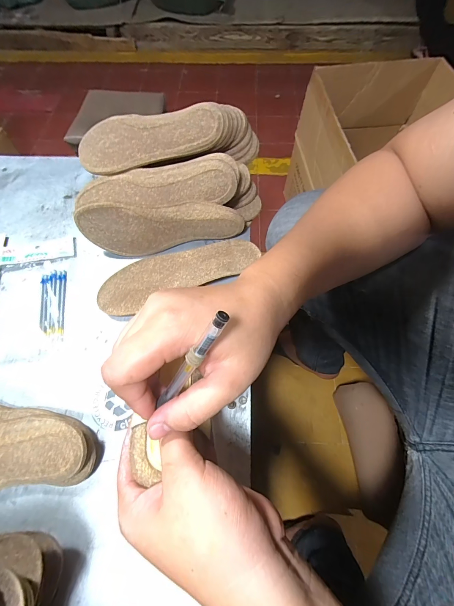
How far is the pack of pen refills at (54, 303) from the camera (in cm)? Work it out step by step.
Endpoints: (54, 270), (52, 335)
Physical span ≈ 9.4 cm
Span in pixels = √((54 − 52)² + (335 − 270)²) = 65 px
Focal length ≈ 280 px
Depth = focal length × physical span / span in pixels = 280 × 9.4 / 65 = 40.5 cm
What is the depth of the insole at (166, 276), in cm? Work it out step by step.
Endpoints: (97, 303), (252, 243)
Physical span ≈ 24.9 cm
Span in pixels = √((252 − 97)² + (303 − 243)²) = 166 px
Depth = focal length × physical span / span in pixels = 280 × 24.9 / 166 = 42.0 cm
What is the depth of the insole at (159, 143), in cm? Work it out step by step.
Endpoints: (78, 154), (223, 119)
Physical span ≈ 22.1 cm
Span in pixels = √((223 − 78)² + (154 − 119)²) = 149 px
Depth = focal length × physical span / span in pixels = 280 × 22.1 / 149 = 41.5 cm
